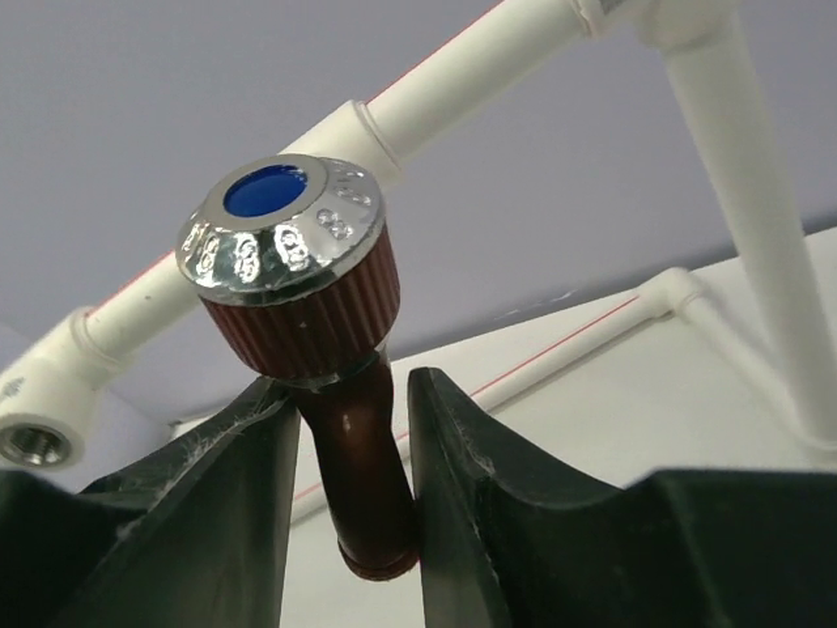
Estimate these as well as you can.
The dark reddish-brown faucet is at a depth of 9 centimeters.
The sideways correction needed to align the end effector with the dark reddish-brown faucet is 1 centimeter to the left.
